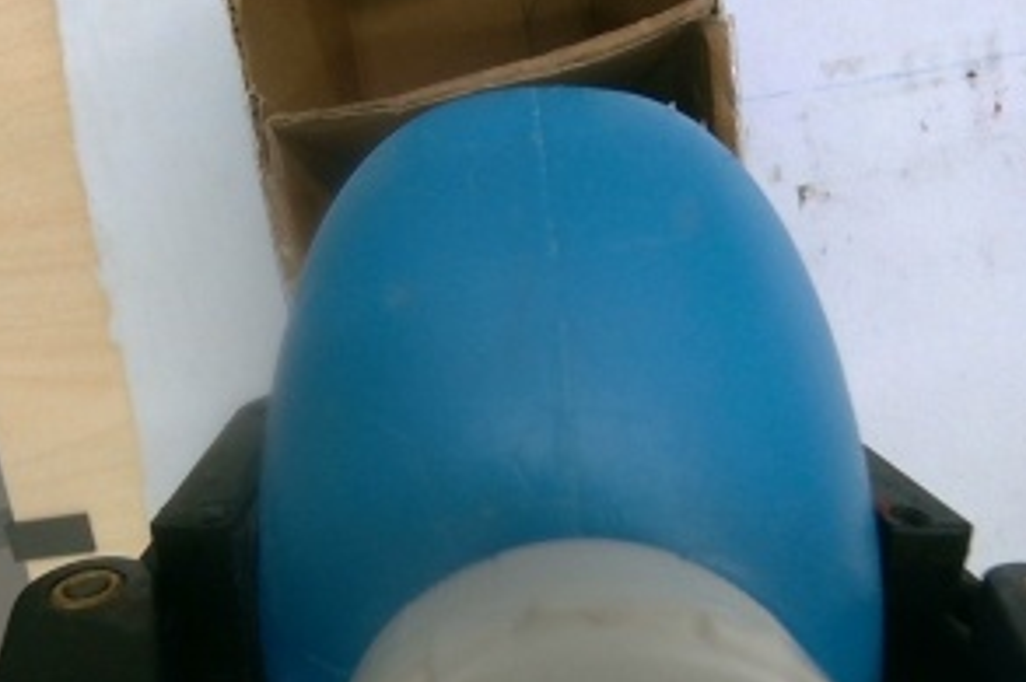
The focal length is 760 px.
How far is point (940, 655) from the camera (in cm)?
7.6
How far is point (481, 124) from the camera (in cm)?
8.6
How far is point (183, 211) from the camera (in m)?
0.339
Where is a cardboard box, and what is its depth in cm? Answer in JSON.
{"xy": [369, 47], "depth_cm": 31.2}
